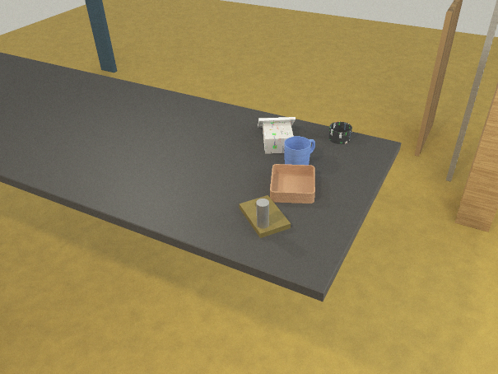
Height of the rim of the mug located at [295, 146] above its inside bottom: 63 mm
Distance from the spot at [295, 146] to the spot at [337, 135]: 151 mm
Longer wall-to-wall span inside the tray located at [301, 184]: 126 mm
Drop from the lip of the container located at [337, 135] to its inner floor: 34 mm
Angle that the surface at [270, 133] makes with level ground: 0°
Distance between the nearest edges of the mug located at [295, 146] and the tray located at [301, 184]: 21 mm
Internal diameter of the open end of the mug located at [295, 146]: 73 mm
